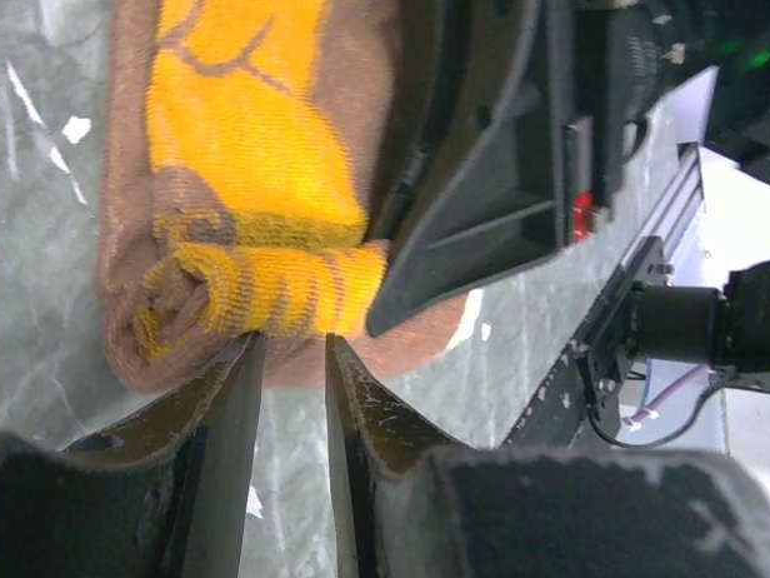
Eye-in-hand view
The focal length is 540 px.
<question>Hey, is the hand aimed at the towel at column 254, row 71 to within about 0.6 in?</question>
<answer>No</answer>
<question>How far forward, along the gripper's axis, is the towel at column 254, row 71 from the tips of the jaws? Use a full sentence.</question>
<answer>Along where the gripper points, the separation between its tips and the towel at column 254, row 71 is 8.5 cm.</answer>
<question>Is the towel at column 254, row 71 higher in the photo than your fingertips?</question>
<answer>Yes.</answer>
